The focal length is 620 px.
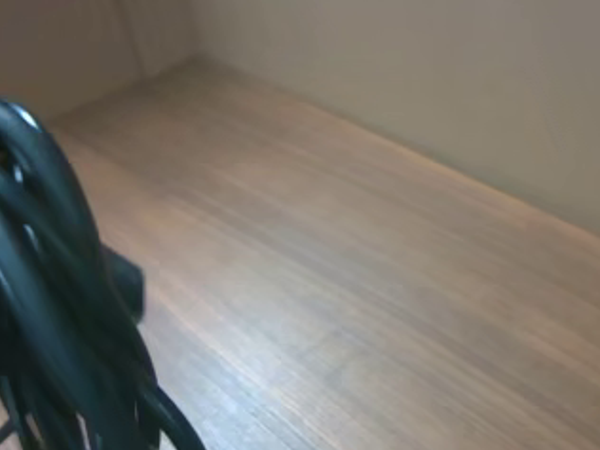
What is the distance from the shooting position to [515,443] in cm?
48.0

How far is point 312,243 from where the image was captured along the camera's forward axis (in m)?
0.705

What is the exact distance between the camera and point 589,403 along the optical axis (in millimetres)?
495

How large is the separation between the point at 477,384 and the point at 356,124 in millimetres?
461

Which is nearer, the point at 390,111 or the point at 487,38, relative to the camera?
the point at 487,38

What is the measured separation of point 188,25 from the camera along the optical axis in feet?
3.488

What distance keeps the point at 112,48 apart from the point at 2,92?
0.553 feet

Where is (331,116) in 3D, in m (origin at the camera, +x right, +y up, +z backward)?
(0.050, 0.156, -0.909)

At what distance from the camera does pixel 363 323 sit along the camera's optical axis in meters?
0.604

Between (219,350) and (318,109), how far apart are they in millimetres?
445

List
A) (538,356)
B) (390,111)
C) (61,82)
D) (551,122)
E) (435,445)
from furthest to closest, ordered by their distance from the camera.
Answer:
(61,82) → (390,111) → (551,122) → (538,356) → (435,445)

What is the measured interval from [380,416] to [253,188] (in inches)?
14.59

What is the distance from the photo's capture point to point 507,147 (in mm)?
703

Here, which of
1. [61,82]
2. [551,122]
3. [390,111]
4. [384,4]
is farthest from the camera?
[61,82]

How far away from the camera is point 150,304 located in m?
0.671

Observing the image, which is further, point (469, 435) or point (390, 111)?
point (390, 111)

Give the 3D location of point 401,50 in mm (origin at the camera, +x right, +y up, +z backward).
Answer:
(127, 213, -755)

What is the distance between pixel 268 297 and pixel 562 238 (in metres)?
0.329

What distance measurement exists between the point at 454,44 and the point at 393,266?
0.261 metres

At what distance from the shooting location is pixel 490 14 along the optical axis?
630 mm

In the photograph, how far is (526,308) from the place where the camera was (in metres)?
0.585

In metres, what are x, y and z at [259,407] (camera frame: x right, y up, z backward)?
(-0.034, -0.163, -0.551)

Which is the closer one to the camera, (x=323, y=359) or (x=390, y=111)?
(x=323, y=359)
